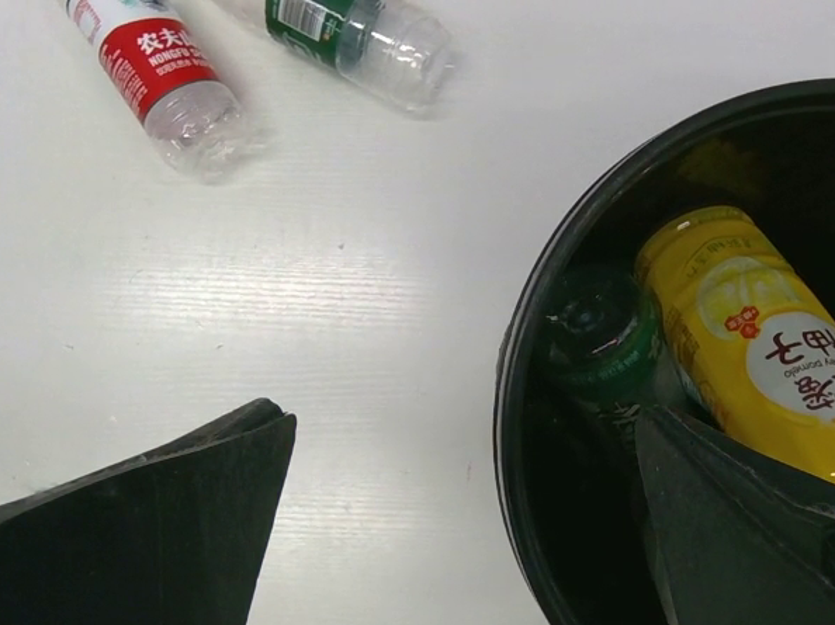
**Relative to where the hand is now, is the bin at [513, 379] left or right?
A) right B) left**
A)

**Relative to where the hand is now, is the yellow bottle at [780, 358] left or right?
A) right B) left**
A)

**Relative to where the hand is now, is the greenish bottle at [605, 337] left or right?
A) right B) left**
A)

**how far in front of the tool tip is the bin at [513, 379], along the approach
A) 2 centimeters B) 3 centimeters**
B)

**Would moving the gripper 19 centimeters in its pointing direction leave it still before the greenish bottle at [605, 337]?
A) Yes B) No**
B)

